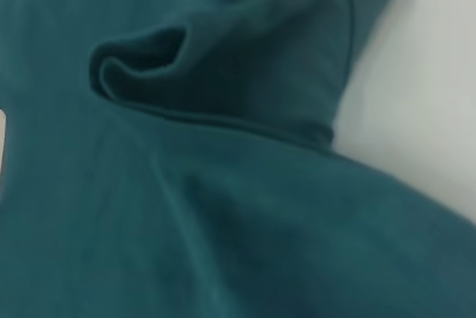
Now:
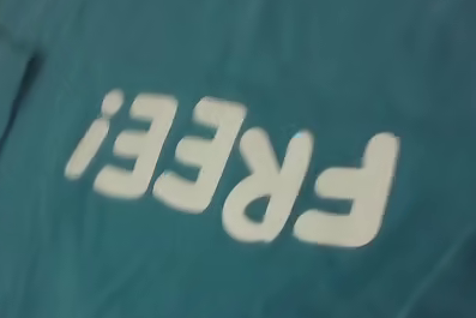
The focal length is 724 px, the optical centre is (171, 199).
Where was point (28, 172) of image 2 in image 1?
out of view
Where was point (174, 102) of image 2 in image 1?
out of view
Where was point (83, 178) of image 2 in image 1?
out of view
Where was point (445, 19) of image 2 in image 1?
[31, 1]
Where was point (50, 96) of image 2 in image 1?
out of view
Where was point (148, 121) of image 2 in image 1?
out of view
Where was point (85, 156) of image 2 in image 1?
out of view
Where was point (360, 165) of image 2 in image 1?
out of view
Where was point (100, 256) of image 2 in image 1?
out of view
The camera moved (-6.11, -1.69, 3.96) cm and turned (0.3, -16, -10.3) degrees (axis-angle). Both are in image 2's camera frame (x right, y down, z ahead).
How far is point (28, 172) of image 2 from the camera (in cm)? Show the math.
Match in image 1: out of view, so can't triangulate
Depth ≈ 39.7 cm
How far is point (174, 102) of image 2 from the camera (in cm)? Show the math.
Match in image 1: out of view, so can't triangulate
Depth ≈ 35.4 cm
